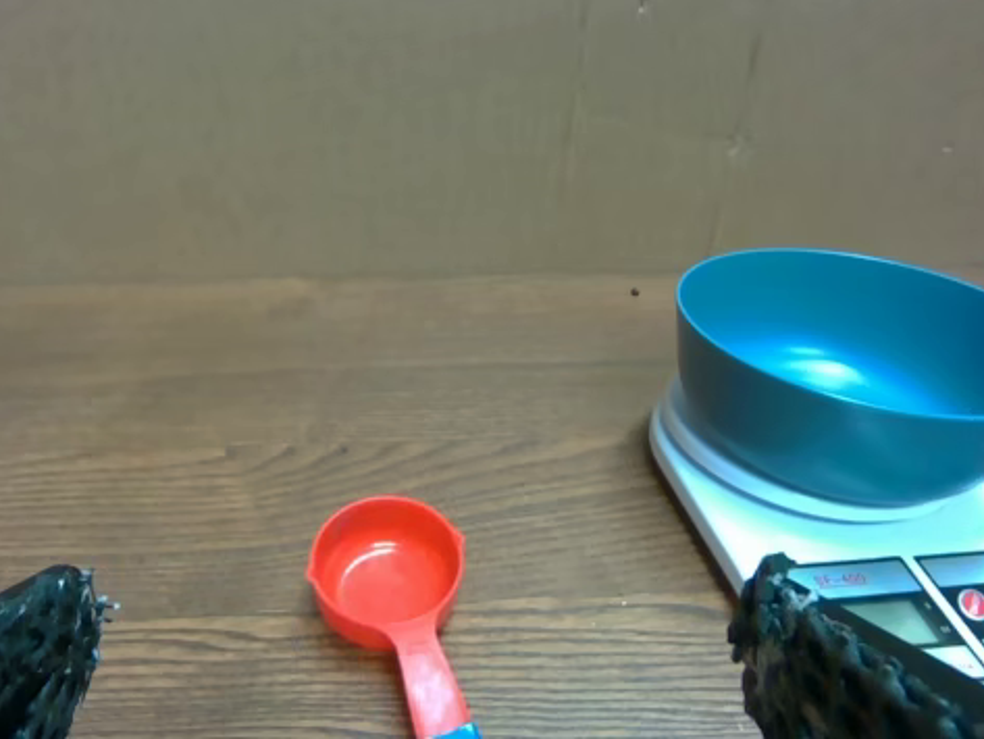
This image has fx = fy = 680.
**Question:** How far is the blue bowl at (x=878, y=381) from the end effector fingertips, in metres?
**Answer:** 0.380 m.

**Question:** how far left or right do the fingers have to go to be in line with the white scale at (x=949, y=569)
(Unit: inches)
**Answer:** 9.0 in to the right.

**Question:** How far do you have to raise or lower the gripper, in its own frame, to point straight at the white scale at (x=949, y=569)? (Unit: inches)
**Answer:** 5.3 in down.

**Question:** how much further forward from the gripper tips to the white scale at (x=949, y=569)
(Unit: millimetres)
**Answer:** 152 mm.

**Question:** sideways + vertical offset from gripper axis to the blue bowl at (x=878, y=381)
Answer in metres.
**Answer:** 0.254 m to the right; 0.101 m down.

